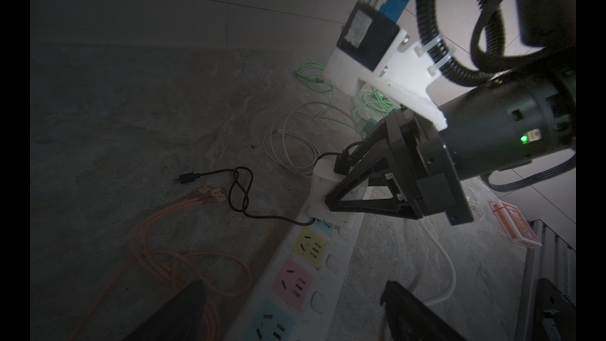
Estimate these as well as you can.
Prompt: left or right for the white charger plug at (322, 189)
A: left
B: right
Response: B

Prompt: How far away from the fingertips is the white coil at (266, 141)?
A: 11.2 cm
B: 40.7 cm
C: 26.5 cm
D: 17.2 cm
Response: C

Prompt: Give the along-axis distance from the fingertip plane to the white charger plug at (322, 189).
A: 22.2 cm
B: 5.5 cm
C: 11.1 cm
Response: C

